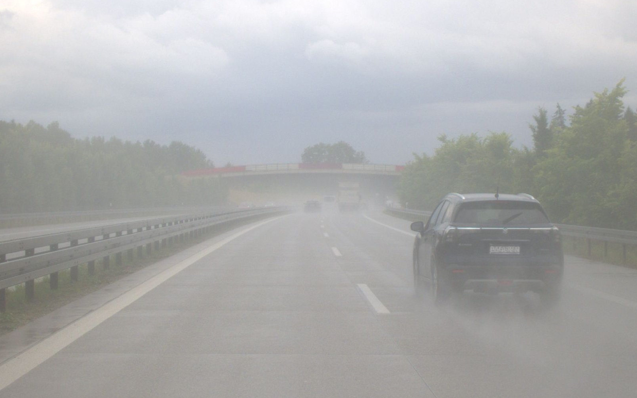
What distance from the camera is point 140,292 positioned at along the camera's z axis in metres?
21.0

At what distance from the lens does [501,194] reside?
1652cm

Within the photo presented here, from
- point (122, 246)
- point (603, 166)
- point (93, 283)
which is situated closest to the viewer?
point (93, 283)

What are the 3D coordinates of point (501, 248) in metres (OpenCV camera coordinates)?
(2.22, 0.59, 16.55)

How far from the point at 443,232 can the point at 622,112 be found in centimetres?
3535

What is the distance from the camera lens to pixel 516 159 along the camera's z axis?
54.5 feet

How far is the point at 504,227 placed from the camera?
1645cm

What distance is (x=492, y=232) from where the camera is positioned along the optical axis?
16.6 metres

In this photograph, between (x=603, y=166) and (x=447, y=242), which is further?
(x=603, y=166)

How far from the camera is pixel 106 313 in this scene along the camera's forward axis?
57.1 feet

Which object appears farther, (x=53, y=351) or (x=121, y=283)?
(x=121, y=283)

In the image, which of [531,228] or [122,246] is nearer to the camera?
[531,228]

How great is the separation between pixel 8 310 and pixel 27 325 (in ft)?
3.08

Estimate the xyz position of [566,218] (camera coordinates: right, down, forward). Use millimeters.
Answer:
(2978, 232, 16406)

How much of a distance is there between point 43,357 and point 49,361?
355mm

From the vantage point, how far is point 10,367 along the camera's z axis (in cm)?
1179

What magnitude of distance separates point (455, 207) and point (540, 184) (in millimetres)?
1066

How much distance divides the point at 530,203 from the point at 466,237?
0.95m

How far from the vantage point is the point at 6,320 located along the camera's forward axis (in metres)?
16.3

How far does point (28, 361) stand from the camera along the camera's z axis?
12299 millimetres

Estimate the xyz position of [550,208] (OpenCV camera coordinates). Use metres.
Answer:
(2.82, 0.12, 16.56)

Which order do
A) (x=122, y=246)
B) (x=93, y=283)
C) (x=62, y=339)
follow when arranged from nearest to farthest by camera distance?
(x=62, y=339) < (x=93, y=283) < (x=122, y=246)

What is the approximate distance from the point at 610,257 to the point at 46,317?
7.03 m
